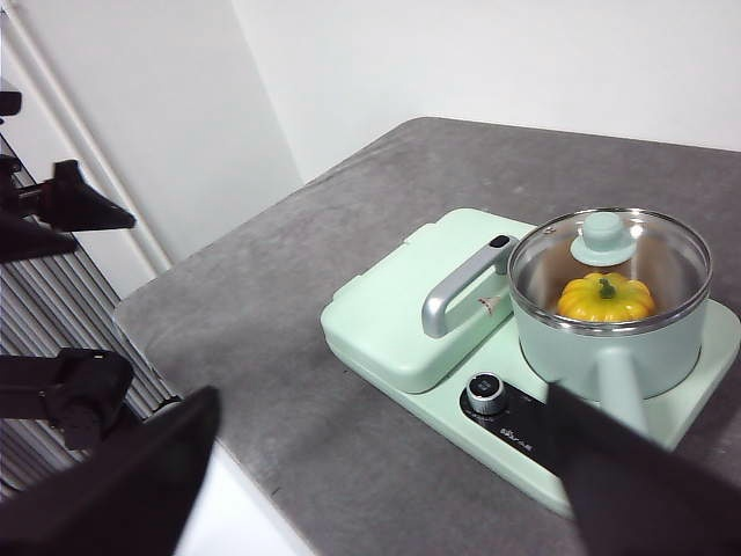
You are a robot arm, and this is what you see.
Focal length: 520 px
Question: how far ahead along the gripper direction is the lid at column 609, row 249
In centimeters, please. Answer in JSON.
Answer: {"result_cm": 29.9}

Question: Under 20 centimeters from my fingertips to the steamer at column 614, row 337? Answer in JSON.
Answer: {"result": false}

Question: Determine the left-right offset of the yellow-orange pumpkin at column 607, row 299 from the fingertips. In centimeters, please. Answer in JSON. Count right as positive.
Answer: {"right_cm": 19.9}

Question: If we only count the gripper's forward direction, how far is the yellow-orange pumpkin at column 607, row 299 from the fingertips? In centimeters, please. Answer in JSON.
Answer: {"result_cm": 31.6}

